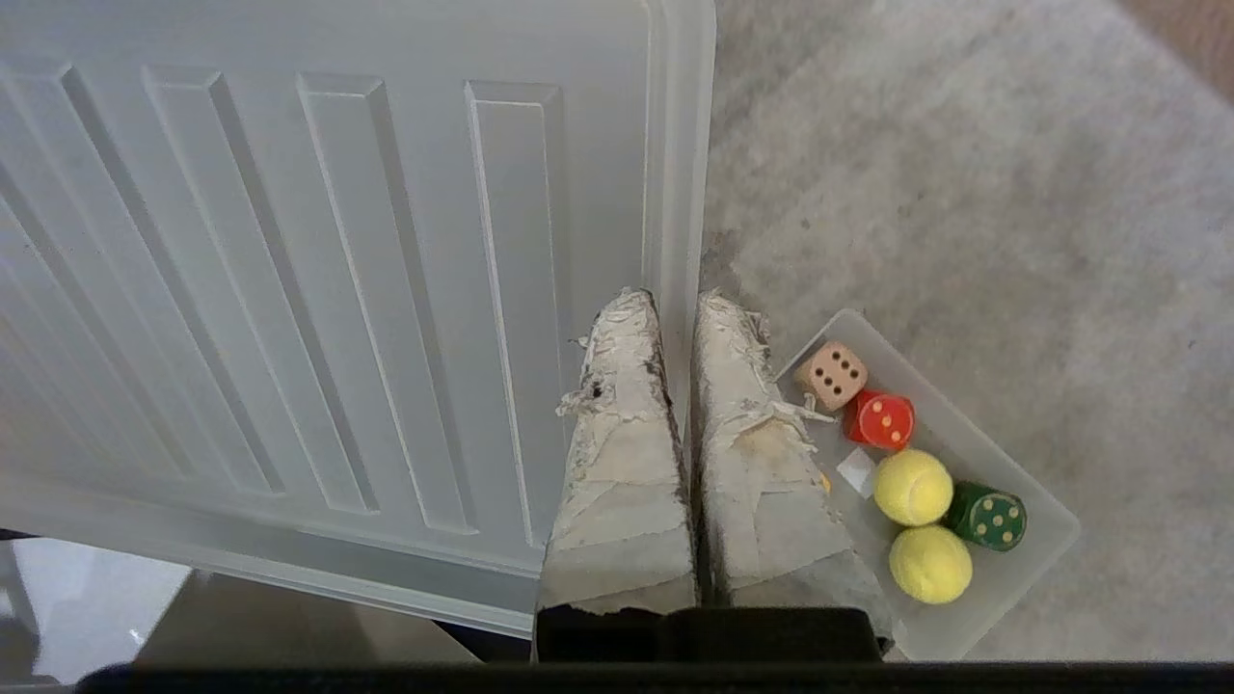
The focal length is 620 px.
Input: How much is the width of the red die?
a. 6cm
b. 1cm
c. 3cm
Output: a
Input: What's the distance to the red die from the camera position?
a. 196cm
b. 27cm
c. 53cm
d. 102cm
Output: c
